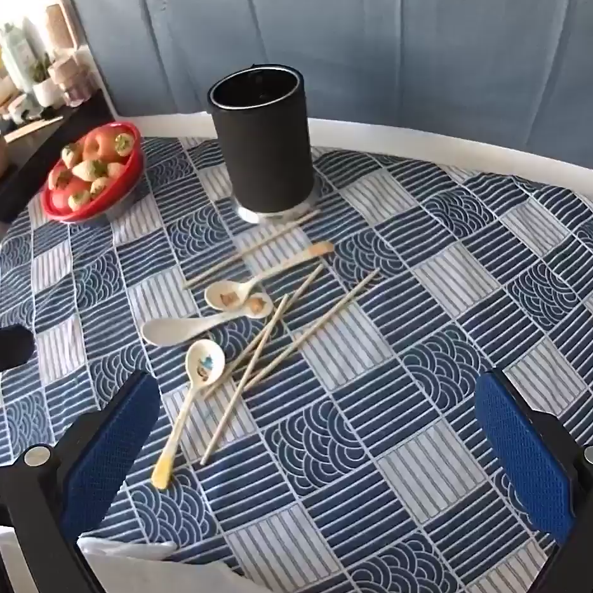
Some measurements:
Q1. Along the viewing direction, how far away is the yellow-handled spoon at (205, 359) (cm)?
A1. 37.1

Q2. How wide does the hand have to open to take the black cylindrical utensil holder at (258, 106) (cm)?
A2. 9.8

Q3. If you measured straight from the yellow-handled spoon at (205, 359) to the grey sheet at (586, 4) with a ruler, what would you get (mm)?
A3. 596

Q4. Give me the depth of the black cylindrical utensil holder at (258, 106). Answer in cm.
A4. 36.3

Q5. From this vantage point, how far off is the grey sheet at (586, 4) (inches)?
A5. 11.8

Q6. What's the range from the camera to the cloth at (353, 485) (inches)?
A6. 11.5

